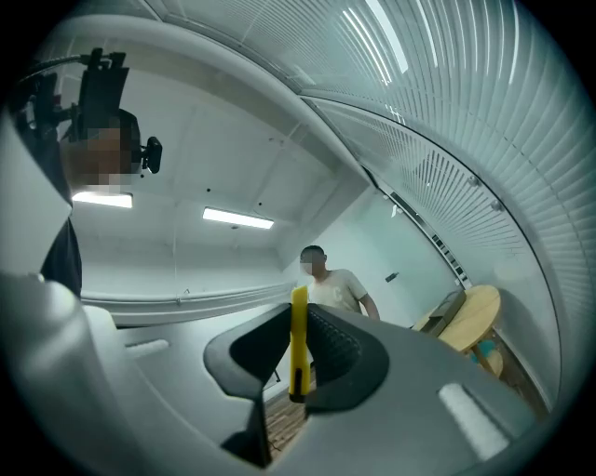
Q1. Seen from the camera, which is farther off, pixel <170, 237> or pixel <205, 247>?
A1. Of pixel <170, 237> and pixel <205, 247>, the more distant from the viewpoint is pixel <205, 247>.

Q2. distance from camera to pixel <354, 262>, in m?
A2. Measured from the camera, pixel <354, 262> is 2.47 meters away.

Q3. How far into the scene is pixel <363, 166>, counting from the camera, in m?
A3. Pixel <363, 166> lies at roughly 1.68 meters from the camera.

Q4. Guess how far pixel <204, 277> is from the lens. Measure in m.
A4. The depth of pixel <204, 277> is 2.49 meters.

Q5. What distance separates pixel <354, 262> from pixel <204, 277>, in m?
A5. The real-world distance between pixel <354, 262> and pixel <204, 277> is approximately 2.98 meters.

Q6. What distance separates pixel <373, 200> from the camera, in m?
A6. The distance from the camera to pixel <373, 200> is 2.29 meters.

